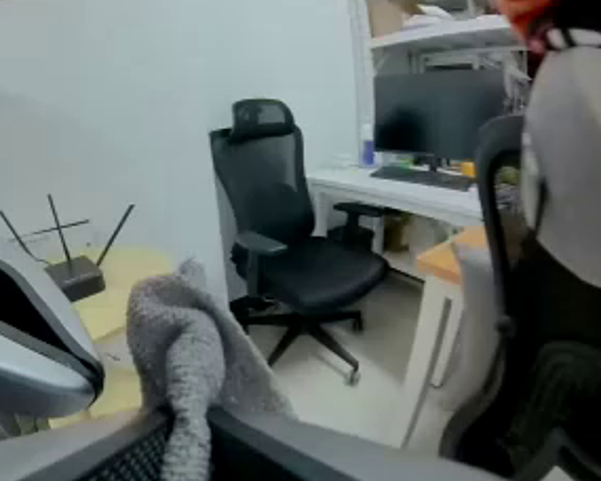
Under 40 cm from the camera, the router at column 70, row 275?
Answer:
no
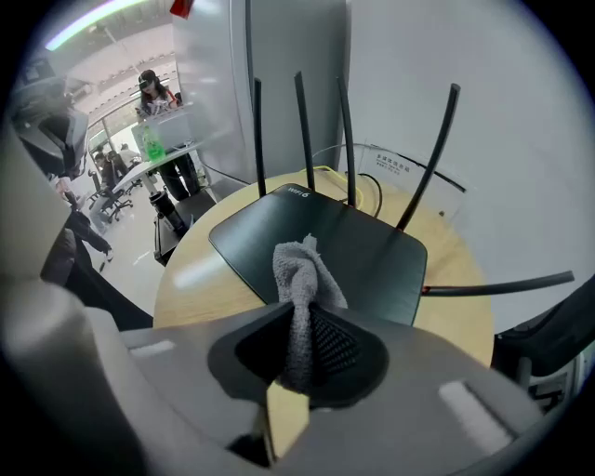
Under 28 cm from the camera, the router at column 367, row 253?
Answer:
yes
